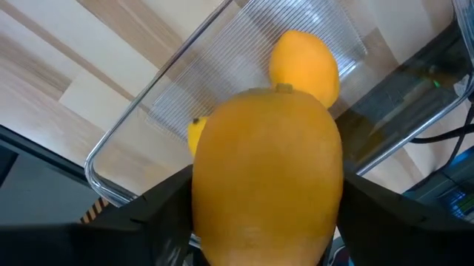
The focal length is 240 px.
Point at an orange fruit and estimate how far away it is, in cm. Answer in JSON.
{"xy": [267, 174], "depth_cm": 7.5}
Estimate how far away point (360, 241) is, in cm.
7.8
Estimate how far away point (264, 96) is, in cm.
8.3
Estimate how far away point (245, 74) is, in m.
0.24
